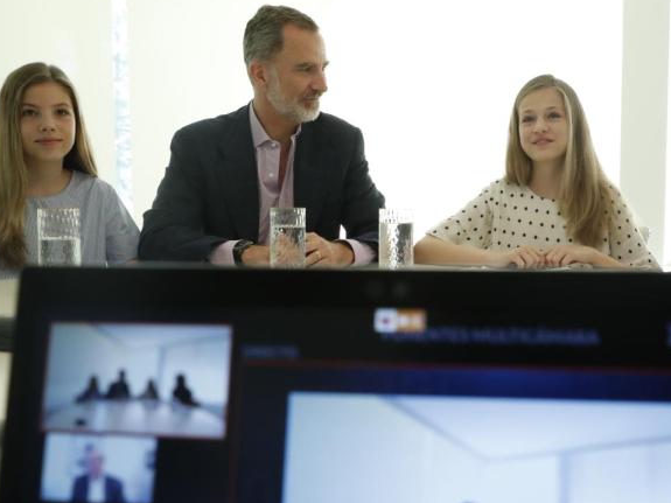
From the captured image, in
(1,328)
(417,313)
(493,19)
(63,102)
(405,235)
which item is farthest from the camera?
(493,19)

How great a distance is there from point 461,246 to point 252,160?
68cm

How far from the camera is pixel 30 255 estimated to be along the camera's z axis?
2.45m

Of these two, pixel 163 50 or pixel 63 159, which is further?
pixel 163 50

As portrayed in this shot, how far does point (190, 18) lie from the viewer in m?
5.89

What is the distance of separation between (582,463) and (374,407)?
0.32 ft

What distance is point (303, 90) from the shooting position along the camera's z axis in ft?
9.55

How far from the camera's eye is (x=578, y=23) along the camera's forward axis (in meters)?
5.08

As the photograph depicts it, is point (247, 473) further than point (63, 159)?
No

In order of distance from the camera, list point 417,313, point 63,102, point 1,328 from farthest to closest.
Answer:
point 63,102
point 1,328
point 417,313

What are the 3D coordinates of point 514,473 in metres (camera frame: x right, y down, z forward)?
(0.08, 0.10, 0.42)

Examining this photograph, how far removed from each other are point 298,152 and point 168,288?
2433 mm

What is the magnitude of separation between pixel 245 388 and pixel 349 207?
2.47m

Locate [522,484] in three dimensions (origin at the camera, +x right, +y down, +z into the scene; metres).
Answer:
(0.08, 0.10, 0.42)

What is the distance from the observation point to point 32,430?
46 cm

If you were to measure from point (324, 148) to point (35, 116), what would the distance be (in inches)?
32.0

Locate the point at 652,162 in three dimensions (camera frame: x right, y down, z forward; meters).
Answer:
(1.56, -0.44, 4.63)

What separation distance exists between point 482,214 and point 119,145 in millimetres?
3439

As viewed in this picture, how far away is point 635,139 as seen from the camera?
15.3ft

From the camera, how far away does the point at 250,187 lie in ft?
9.23

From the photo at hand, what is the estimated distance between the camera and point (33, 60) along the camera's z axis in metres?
4.98

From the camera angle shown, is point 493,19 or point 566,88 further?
point 493,19

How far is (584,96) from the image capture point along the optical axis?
16.5 ft
